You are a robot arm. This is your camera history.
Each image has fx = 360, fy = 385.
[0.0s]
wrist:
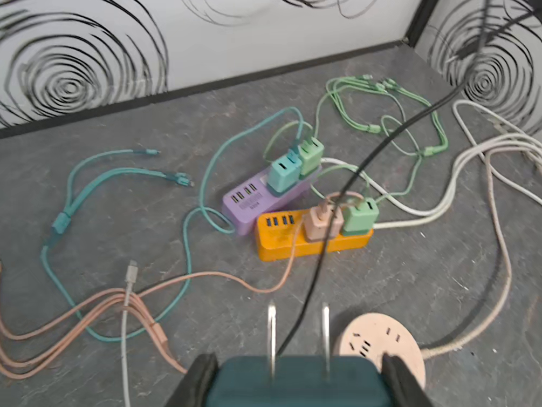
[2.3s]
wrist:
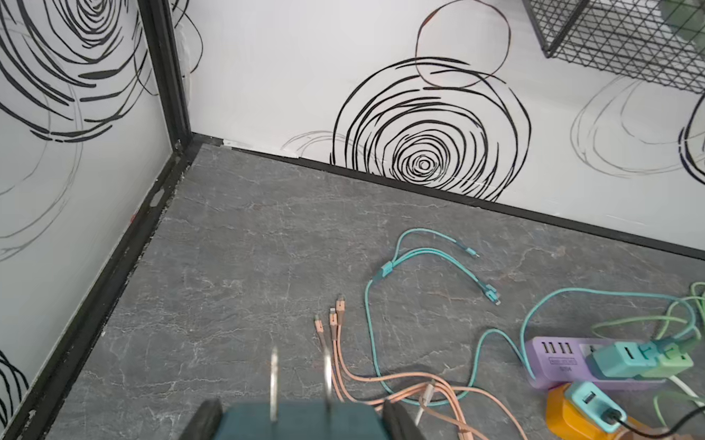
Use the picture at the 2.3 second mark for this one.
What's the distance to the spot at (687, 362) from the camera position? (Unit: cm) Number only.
45.1
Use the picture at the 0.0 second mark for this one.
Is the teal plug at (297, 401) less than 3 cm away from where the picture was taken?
no
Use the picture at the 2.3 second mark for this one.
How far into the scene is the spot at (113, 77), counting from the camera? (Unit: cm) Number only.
41.0
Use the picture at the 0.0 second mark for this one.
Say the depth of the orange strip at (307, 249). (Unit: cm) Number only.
48.4
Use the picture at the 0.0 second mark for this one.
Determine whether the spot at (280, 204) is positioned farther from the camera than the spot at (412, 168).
no
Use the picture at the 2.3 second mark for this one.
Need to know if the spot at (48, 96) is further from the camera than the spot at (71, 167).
no
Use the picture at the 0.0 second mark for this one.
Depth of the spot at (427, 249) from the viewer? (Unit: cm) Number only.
53.0
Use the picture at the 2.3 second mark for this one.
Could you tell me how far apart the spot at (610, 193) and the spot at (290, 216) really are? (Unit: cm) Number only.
52.8
